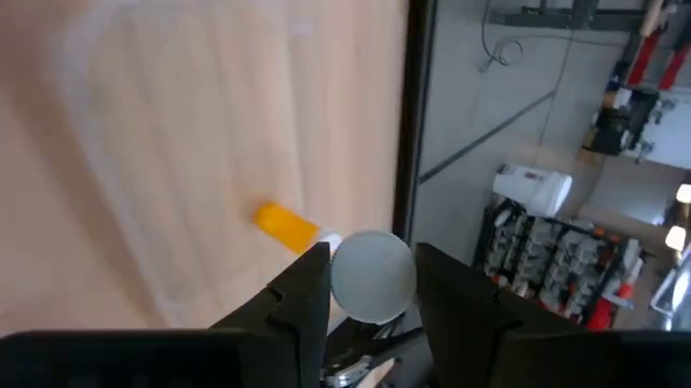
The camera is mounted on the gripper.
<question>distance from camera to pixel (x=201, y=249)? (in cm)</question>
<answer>23.3 cm</answer>
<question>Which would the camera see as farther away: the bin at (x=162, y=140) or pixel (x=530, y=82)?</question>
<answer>pixel (x=530, y=82)</answer>
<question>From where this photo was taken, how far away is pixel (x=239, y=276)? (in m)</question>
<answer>0.266 m</answer>
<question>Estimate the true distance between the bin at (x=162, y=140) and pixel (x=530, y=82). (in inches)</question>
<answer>129.4 in</answer>
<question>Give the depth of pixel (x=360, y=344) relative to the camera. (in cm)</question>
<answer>47.0 cm</answer>
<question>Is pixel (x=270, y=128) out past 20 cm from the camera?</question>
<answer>yep</answer>
